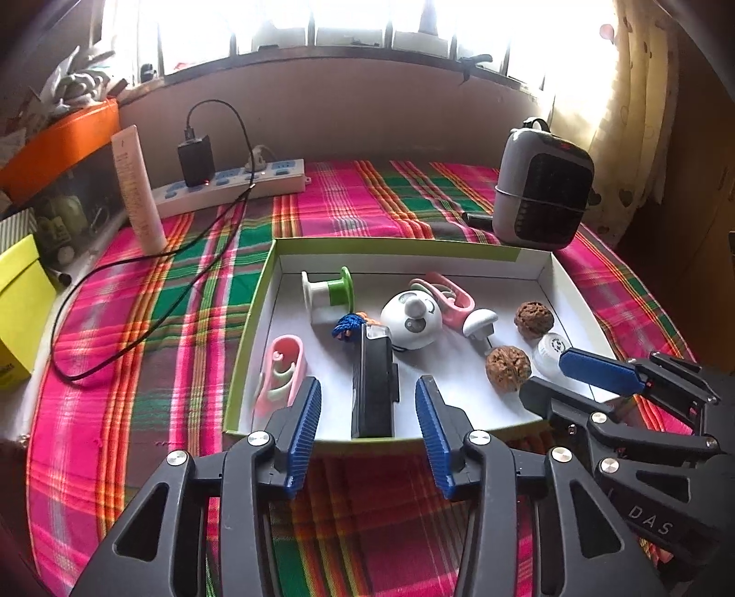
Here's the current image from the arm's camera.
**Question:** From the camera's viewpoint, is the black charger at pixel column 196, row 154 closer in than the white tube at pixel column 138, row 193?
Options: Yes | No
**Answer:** No

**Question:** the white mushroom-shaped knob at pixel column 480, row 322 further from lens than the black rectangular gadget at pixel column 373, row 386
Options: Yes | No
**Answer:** Yes

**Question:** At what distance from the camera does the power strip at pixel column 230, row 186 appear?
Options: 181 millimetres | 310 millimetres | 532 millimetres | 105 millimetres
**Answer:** 310 millimetres

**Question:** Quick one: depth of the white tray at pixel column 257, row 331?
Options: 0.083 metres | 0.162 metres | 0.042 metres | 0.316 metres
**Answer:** 0.162 metres

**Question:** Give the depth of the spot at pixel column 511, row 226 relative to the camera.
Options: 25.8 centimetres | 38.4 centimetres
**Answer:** 25.8 centimetres

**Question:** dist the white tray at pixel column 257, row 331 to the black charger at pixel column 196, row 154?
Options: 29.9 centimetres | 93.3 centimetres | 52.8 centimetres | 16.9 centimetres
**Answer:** 29.9 centimetres

